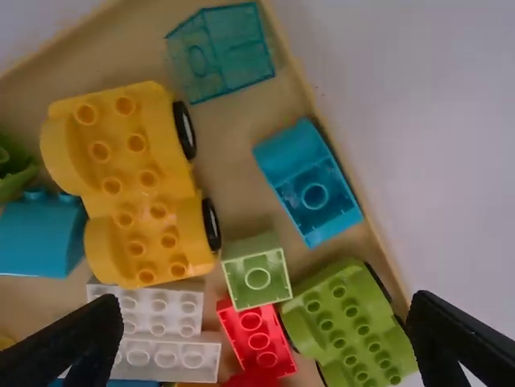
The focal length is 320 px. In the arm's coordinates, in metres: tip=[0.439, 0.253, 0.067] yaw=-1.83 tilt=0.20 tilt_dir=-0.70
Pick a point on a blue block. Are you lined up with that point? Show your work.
Blue block: pixel (310, 184)
Spot straight below the gripper: (252, 218)
Error right in the picture ~ 0.028 m
Error up in the picture ~ 0.023 m
Picture right, in the arm's axes = (cos(yaw), sin(yaw)) = (cos(-1.83), sin(-1.83)) = (-0.256, -0.967)
Picture up, in the arm's axes = (-sin(yaw), cos(yaw)) = (0.967, -0.256)
Move = error right * picture right + error up * picture up = 0.028 * (-0.256, -0.967) + 0.023 * (0.967, -0.256) = (0.015, -0.033) m
Goal = tip + move = (0.439, 0.253) + (0.015, -0.033) = (0.454, 0.220) m
Distance to move = sqrt(0.015**2 + (-0.033)**2) = 0.036 m
Lined up (within 0.02 m)? 0.036 >= 0.02, so no
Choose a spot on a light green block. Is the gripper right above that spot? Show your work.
Light green block: pixel (257, 276)
Spot straight below the gripper: (252, 218)
Error right in the picture ~ 0.002 m
Error up in the picture ~ -0.028 m
Picture right, in the arm's axes = (cos(yaw), sin(yaw)) = (cos(-1.83), sin(-1.83)) = (-0.256, -0.967)
Picture up, in the arm's axes = (-sin(yaw), cos(yaw)) = (0.967, -0.256)
Move = error right * picture right + error up * picture up = 0.002 * (-0.256, -0.967) + (-0.028) * (0.967, -0.256) = (-0.028, 0.005) m
Goal = tip + move = (0.439, 0.253) + (-0.028, 0.005) = (0.411, 0.258) m
Distance to move = sqrt((-0.028)**2 + 0.005**2) = 0.028 m
Lined up (within 0.02 m)? 0.028 >= 0.02, so no
